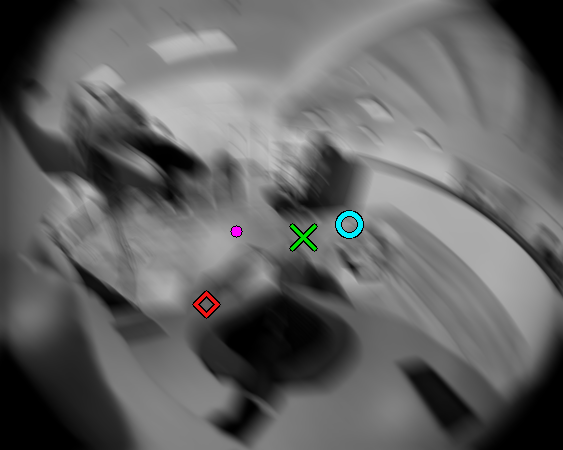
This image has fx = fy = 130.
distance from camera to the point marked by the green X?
16.0in
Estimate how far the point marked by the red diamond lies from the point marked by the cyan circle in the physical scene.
21.0in
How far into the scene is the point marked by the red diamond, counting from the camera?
2.0in
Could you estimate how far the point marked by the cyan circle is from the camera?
19.3in
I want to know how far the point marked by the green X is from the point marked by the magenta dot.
8.6in
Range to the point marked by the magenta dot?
16.3in
